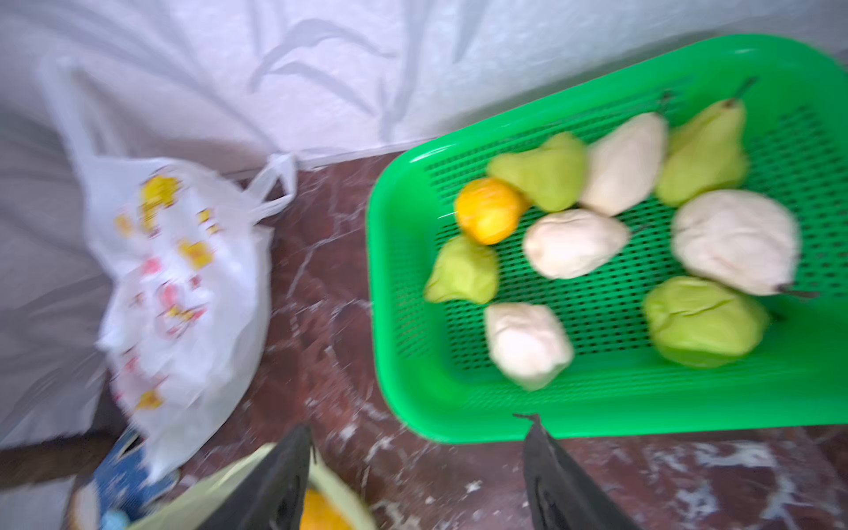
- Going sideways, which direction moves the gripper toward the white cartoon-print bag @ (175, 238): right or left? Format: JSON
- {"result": "left"}
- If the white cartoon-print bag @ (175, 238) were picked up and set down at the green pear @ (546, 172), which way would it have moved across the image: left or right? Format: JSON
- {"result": "right"}
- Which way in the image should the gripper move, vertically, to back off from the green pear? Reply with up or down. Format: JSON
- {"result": "down"}
